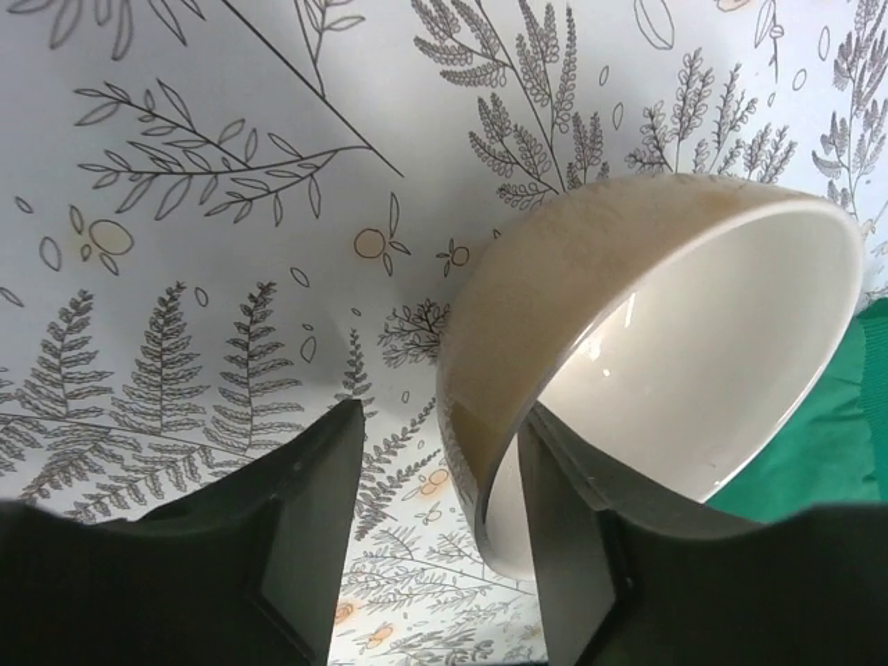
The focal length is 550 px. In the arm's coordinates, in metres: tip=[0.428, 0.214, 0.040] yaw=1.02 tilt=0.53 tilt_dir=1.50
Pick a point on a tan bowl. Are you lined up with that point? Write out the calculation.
Tan bowl: at (670, 311)
Going straight down, the gripper lands at: (406, 364)
Error right in the picture ≈ 0.083 m
Error up in the picture ≈ 0.008 m
Picture right, in the arm's axes = (cos(yaw), sin(yaw)) = (cos(1.02), sin(1.02)) = (0.523, 0.852)
Picture up, in the arm's axes = (-sin(yaw), cos(yaw)) = (-0.852, 0.523)
Move = error right · picture right + error up · picture up = 0.083 · (0.523, 0.852) + 0.008 · (-0.852, 0.523) = (0.037, 0.075) m
New position = tip + move = (0.428, 0.214) + (0.037, 0.075) = (0.465, 0.289) m
Length of the move = √(0.037² + 0.075²) = 0.084 m
Lined up (within 0.02 m)? 0.084 ≥ 0.02, so no
